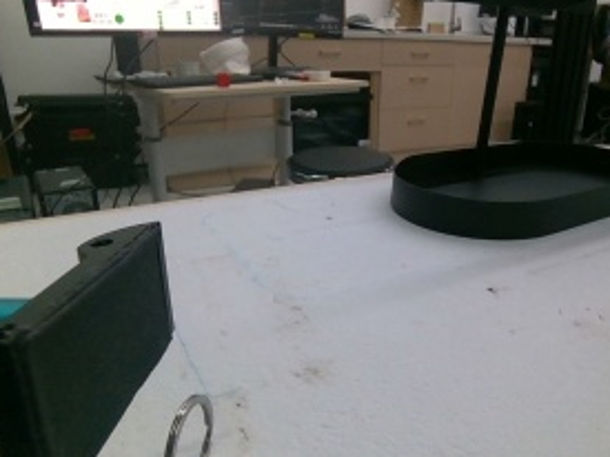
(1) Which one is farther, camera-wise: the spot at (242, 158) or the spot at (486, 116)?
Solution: The spot at (242, 158).
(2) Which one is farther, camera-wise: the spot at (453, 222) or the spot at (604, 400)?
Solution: The spot at (453, 222).
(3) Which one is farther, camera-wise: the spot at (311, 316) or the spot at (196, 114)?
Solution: The spot at (196, 114).
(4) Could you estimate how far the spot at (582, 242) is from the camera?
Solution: 0.338 meters.
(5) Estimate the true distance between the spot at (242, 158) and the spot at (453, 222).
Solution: 1.868 meters.
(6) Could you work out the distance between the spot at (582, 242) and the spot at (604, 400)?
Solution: 0.181 meters.
